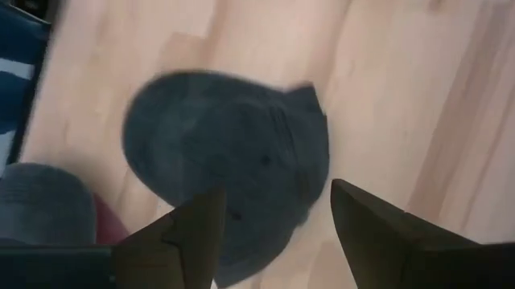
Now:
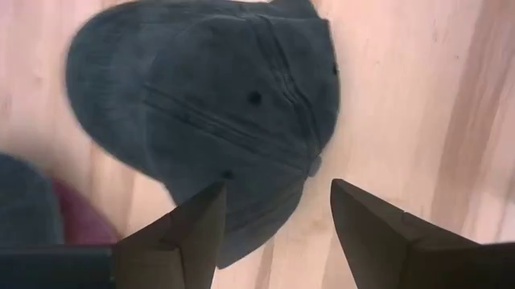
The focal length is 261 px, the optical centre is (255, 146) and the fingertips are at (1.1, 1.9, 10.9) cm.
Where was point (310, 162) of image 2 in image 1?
[301, 215]
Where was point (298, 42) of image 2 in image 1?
[303, 130]
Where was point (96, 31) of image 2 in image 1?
[154, 92]
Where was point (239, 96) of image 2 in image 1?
[254, 158]
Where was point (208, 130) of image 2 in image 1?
[229, 180]
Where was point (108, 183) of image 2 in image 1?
[135, 201]
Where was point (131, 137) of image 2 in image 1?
[168, 177]
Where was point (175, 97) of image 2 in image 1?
[206, 154]
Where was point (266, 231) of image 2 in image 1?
[259, 264]
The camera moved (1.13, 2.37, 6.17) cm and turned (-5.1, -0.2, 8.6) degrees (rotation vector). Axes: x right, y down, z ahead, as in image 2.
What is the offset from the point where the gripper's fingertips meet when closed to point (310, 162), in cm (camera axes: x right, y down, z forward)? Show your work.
Match in image 1: (301, 215)
Lens distortion: small, but the shift is too small to rely on once the turn is undone
Estimated depth ~ 19.6 cm
Right of the camera = (x - centre x) * depth / focal length = (310 - 255) * 19.6 / 261 = 4.1 cm
Down from the camera = (y - centre y) * depth / focal length = (162 - 146) * 19.6 / 261 = 1.2 cm
From the fingertips = (right, down, depth) - fingertips = (4.1, 1.2, 19.6) - (1.1, 1.9, 10.9) = (3.0, -0.7, 8.7) cm
Between the fingers? no
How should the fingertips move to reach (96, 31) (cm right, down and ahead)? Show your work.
Match in image 1: (154, 92)
Lens distortion: small
With the camera's turn undone = (154, 92) rotated by (5.1, 0.2, -8.6) degrees = (144, 84)
Disparity in y = 84 - 31 = 53 px
Pixels from centre = 84 - 146 = -62 px
Depth = (focal length * move down - pixels from centre * move ahead) / disparity = (261 * 2.37 - (-62) * 6.17) / 53 = (618.57 - (-382.54)) / 53 = 1001.11 / 53 = 18.9 cm
Right of the camera = (x - centre x) * depth / focal length = (96 - 255) * 18.9 / 261 = -11.5 cm
Down from the camera = (y - centre y) * depth / focal length = (31 - 146) * 18.9 / 261 = -8.3 cm
From the fingertips = (right, down, depth) - fingertips = (-11.5, -8.3, 18.9) - (1.1, 1.9, 10.9) = (-12.6, -10.2, 8.0) cm
Between the fingers? no
